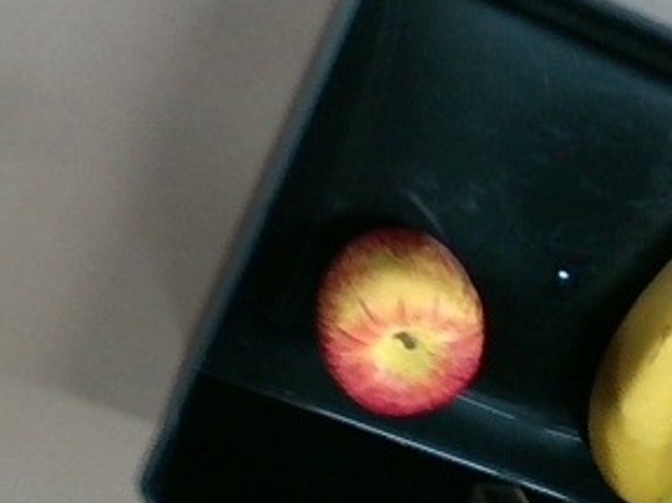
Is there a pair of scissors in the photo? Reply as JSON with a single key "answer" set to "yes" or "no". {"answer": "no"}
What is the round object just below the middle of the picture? An apple
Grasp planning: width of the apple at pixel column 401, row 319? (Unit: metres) 0.068 metres.
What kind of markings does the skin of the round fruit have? Red streaks over yellow
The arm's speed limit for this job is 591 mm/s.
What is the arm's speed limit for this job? The arm's speed limit is 591 mm/s.
